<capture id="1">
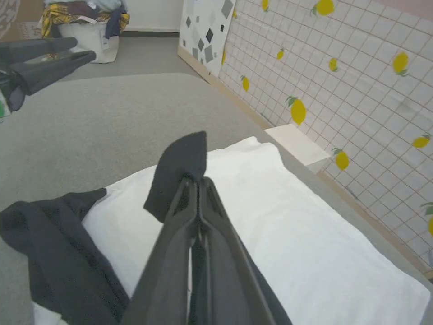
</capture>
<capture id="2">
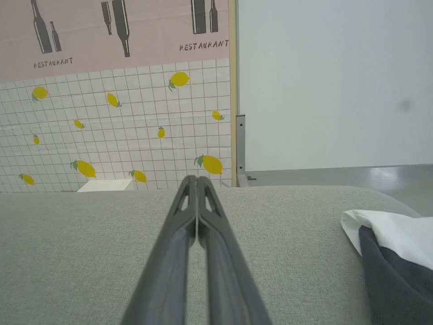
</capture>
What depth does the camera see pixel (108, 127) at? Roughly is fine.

It's roughly 90 cm from the lens.

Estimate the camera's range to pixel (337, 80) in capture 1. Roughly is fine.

Roughly 84 cm.

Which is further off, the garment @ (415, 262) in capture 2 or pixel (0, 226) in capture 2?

It would be pixel (0, 226) in capture 2.

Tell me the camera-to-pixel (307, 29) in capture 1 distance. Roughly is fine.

It's roughly 88 cm from the lens.

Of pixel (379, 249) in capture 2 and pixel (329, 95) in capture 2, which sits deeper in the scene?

Pixel (329, 95) in capture 2 lies farther out.

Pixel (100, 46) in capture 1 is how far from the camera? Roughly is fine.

139 cm.

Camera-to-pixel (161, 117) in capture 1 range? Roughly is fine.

Approximately 44 cm.

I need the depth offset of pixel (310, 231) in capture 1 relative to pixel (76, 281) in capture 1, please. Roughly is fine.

Pixel (310, 231) in capture 1 is farther by 13 cm.

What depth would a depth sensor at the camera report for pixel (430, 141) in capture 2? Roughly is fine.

Estimated at 115 cm.

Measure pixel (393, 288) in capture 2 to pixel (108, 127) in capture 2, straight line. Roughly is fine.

I get 97 cm.

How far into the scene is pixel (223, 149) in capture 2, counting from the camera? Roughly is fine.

It's about 94 cm away.

